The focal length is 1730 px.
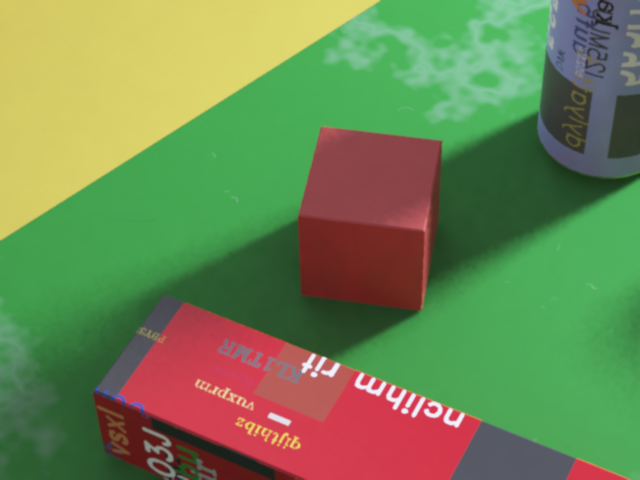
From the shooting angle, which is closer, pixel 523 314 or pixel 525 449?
pixel 525 449

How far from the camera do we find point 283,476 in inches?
22.26

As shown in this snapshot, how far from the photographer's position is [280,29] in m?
1.864

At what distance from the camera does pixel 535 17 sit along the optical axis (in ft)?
2.493

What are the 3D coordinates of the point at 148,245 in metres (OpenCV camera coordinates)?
(-0.067, 0.002, 0.678)

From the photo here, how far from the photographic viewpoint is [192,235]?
68.1cm

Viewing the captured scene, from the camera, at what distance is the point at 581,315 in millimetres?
651

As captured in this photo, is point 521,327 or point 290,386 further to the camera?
point 521,327

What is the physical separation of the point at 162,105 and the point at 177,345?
1.212 metres

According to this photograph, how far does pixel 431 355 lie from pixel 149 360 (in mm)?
110

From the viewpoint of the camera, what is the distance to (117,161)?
174.1 cm

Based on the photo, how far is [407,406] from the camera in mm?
579

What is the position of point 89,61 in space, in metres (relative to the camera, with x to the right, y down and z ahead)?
(-0.244, -0.189, 1.837)

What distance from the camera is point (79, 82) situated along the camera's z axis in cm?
181.6

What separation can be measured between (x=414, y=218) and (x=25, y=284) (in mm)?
155

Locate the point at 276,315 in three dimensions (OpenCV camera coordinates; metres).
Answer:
(-0.016, 0.028, 0.654)

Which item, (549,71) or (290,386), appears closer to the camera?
(290,386)

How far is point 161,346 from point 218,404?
0.032 m

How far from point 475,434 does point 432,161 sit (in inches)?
4.59

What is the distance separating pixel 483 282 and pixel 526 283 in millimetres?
16

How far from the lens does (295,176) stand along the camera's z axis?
700 millimetres
